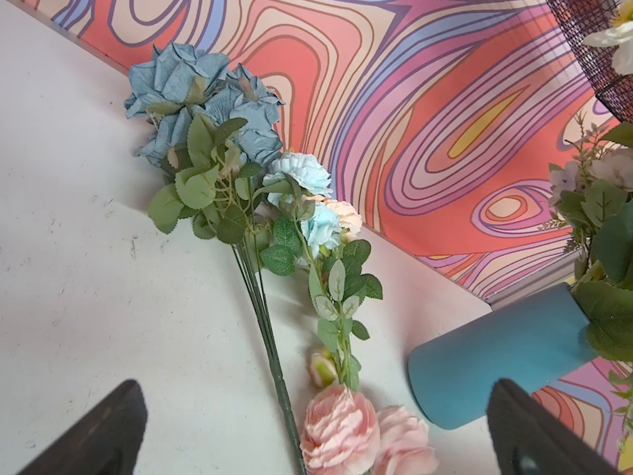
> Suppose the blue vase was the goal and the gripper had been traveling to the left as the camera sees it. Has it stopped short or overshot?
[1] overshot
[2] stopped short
[1]
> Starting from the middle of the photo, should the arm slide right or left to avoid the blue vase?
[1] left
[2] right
[1]
